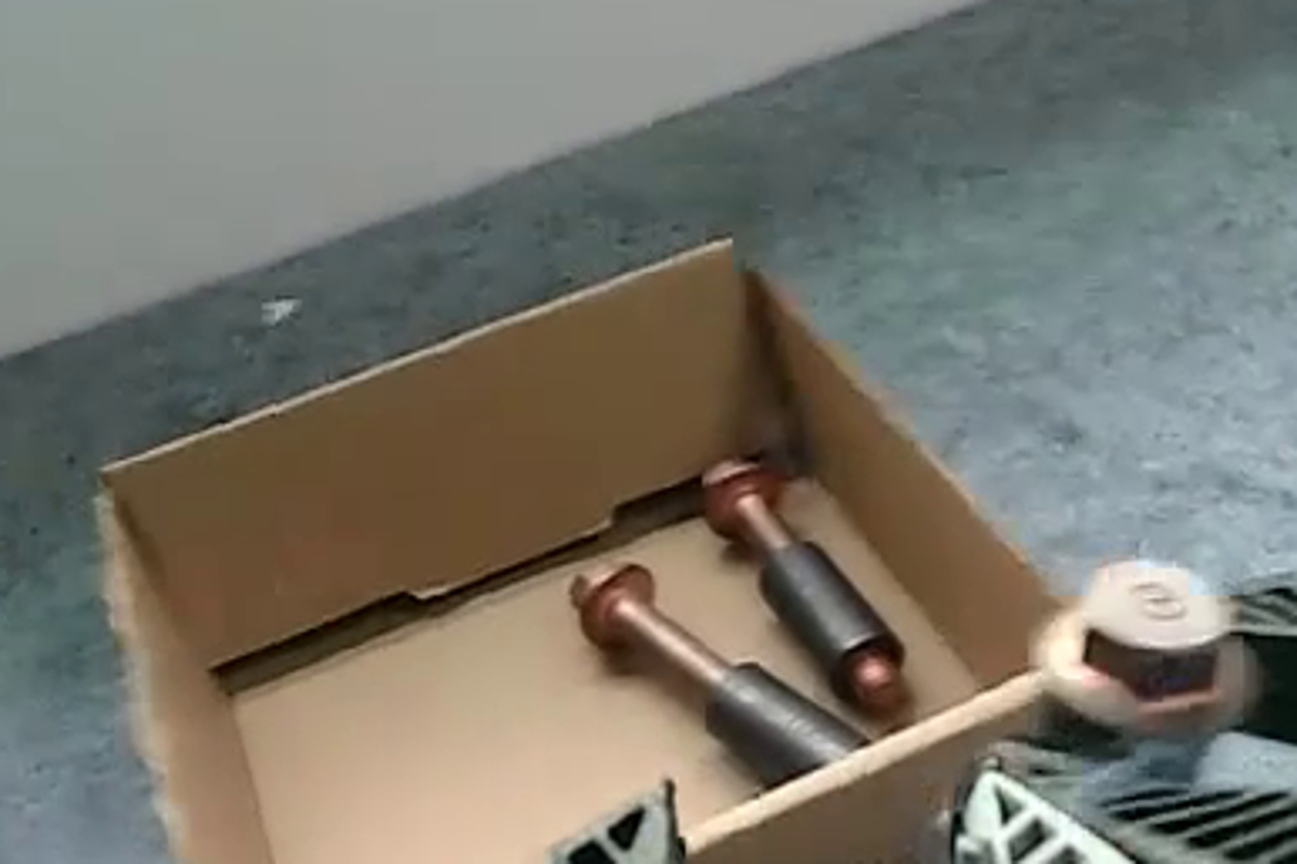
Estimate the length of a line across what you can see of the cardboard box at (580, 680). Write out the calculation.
Physical span ~ 15.5 cm
Edge pixels: (168, 828), (997, 531)
Span in pixels = sqrt((997 - 168)**2 + (828 - 531)**2) = 881 px
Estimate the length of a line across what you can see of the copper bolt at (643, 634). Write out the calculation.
Physical span ~ 3.1 cm
Edge pixels: (591, 572), (682, 680)
Span in pixels = sqrt((682 - 591)**2 + (680 - 572)**2) = 141 px
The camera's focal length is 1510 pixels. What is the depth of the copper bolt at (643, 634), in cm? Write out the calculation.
Distance from the camera = focal length * physical span / span in pixels = 1510 * 3.1 / 141 = 33.2 cm
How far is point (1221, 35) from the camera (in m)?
0.492
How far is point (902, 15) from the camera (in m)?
0.524
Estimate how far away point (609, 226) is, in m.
0.459
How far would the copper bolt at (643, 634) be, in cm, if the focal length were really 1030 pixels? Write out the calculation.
Distance from the camera = focal length * physical span / span in pixels = 1030 * 3.1 / 141 = 22.6 cm
